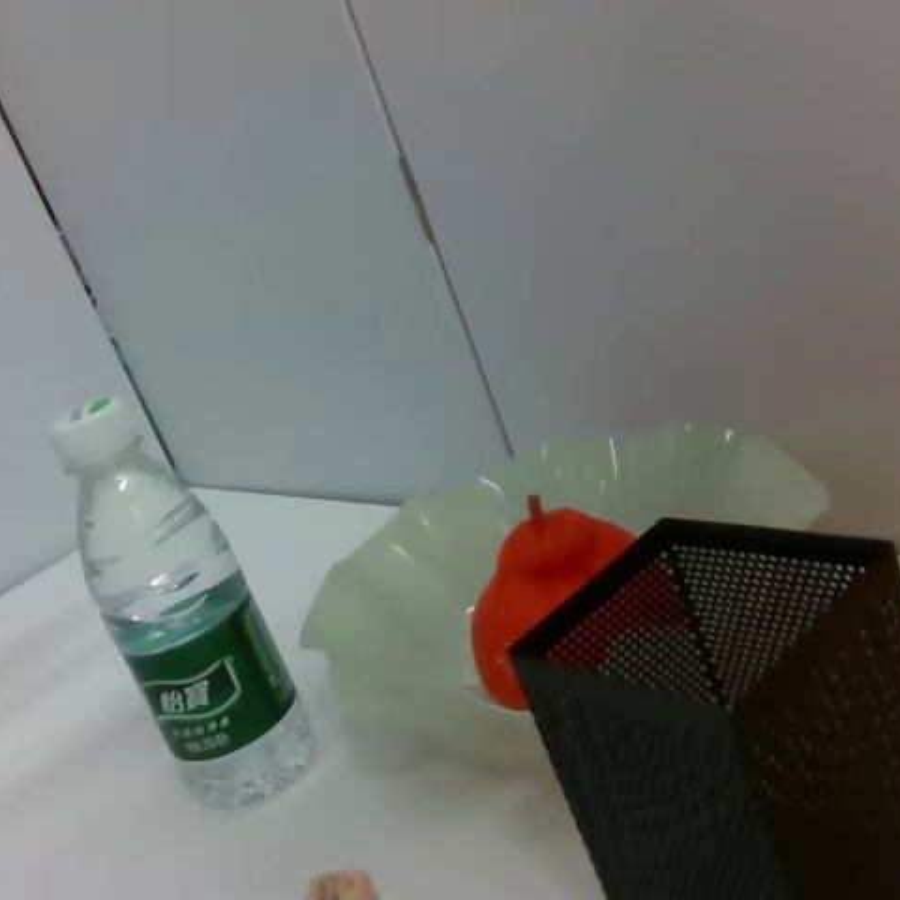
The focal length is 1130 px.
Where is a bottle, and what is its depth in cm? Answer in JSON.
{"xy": [164, 580], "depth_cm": 45.3}
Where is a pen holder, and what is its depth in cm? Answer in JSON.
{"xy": [702, 741], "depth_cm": 25.6}
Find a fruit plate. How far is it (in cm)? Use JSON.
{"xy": [389, 617], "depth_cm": 52.1}
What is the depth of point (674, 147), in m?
0.47
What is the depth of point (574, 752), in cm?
29.7
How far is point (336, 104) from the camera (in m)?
0.60
